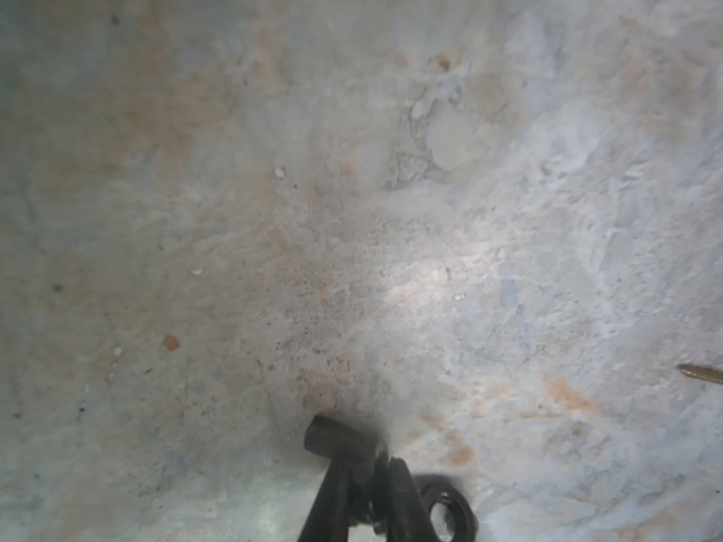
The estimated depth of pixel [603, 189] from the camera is 3.3 inches.
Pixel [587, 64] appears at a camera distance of 2.9 inches.
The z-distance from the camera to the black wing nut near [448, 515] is 4.4 inches.
